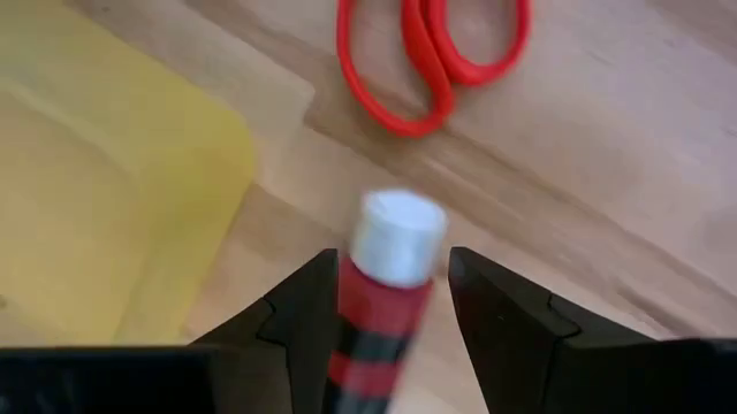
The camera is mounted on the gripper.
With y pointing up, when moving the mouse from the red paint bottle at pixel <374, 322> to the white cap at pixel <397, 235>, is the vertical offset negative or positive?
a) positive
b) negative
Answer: a
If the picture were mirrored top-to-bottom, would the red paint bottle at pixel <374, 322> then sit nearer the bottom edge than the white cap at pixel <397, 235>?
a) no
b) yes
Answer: a
